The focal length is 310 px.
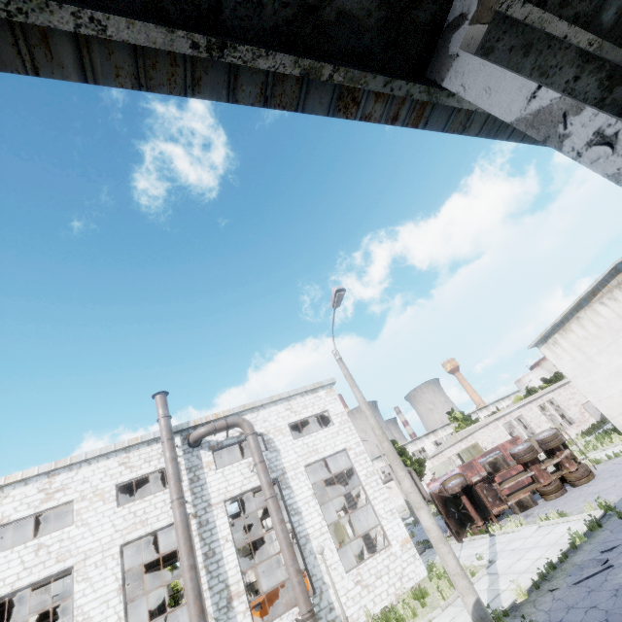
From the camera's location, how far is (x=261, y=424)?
18.5 meters

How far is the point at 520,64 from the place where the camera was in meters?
4.91

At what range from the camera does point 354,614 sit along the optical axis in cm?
1395

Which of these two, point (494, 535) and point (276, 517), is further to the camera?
point (494, 535)

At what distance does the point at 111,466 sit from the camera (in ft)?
50.2

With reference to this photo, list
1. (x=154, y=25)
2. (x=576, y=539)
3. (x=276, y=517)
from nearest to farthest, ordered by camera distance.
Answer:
(x=154, y=25) → (x=576, y=539) → (x=276, y=517)

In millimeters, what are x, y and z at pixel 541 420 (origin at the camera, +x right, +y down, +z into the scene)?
(24724, 11711, 33312)

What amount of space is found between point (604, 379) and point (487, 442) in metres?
14.0

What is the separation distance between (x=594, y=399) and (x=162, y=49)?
31.1 meters

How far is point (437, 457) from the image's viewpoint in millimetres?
39156

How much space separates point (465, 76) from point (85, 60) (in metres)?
4.13

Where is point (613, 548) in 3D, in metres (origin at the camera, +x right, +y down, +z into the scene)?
(8.82, 6.92, 9.06)

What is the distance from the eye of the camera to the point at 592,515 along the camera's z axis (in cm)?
1196

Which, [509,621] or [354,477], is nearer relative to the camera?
[509,621]

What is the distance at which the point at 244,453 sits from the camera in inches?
1071

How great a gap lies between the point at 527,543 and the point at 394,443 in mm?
33945

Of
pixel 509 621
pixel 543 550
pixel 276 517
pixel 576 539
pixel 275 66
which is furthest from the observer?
pixel 276 517

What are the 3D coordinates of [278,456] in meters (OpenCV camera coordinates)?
(-1.84, 8.20, 17.55)

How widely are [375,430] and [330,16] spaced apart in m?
10.4

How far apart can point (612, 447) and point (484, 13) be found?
28.0m

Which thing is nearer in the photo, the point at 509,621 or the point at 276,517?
the point at 509,621

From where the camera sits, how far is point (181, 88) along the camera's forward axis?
11.0 ft

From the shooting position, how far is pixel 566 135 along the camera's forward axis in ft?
9.99
